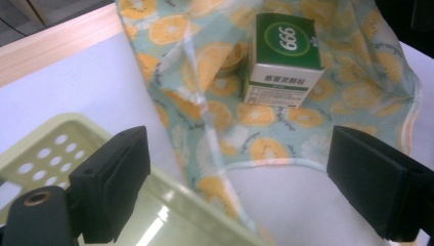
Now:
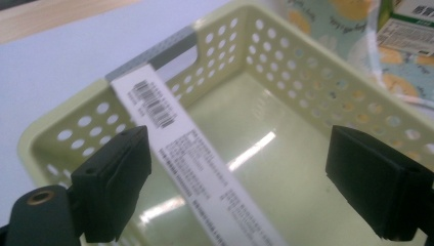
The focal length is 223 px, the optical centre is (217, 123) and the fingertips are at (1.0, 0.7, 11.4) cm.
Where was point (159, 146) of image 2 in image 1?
out of view
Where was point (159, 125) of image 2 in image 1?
out of view
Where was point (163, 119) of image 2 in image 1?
out of view
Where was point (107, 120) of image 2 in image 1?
out of view
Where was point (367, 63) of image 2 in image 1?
[212, 161]
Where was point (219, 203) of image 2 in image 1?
out of view
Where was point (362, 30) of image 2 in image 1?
[202, 128]
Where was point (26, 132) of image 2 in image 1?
out of view
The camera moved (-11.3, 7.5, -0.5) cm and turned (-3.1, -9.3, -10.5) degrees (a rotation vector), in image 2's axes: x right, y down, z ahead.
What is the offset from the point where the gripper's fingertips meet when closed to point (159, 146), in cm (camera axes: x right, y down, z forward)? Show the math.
In image 1: out of view, so can't triangulate
Depth: about 12.4 cm
Right of the camera = (x - centre x) * depth / focal length = (159 - 217) * 12.4 / 223 = -3.2 cm
Down from the camera = (y - centre y) * depth / focal length = (146 - 123) * 12.4 / 223 = 1.3 cm
From the fingertips = (right, down, depth) - fingertips = (-3.2, 1.3, 12.4) - (1.0, 0.7, 11.4) = (-4.2, 0.6, 1.0) cm
Between the fingers? maybe
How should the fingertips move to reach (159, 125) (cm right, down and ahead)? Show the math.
In image 1: out of view, so can't triangulate
Depth: about 13.0 cm
Right of the camera = (x - centre x) * depth / focal length = (159 - 217) * 13.0 / 223 = -3.4 cm
Down from the camera = (y - centre y) * depth / focal length = (125 - 123) * 13.0 / 223 = 0.1 cm
From the fingertips = (right, down, depth) - fingertips = (-3.4, 0.1, 13.0) - (1.0, 0.7, 11.4) = (-4.4, -0.6, 1.6) cm
Between the fingers? no
